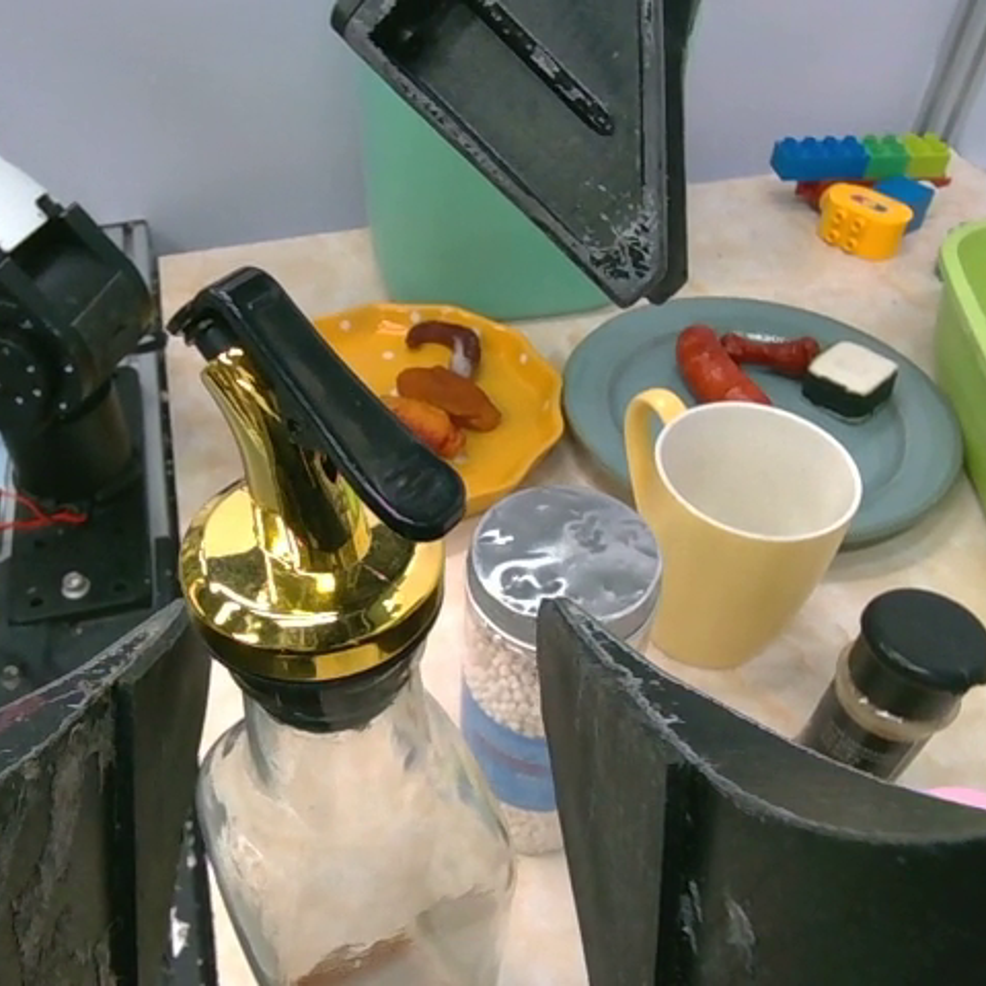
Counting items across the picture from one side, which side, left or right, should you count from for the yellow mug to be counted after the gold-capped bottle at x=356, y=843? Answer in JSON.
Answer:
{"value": "left"}
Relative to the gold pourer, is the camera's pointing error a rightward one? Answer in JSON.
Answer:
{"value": "yes"}
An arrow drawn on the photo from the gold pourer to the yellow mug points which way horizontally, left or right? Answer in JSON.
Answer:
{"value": "right"}
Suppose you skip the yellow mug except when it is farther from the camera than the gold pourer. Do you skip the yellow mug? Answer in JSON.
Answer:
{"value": "no"}
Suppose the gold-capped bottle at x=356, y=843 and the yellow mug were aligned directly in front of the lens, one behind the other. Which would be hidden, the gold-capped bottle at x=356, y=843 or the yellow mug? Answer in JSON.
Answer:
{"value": "the yellow mug"}
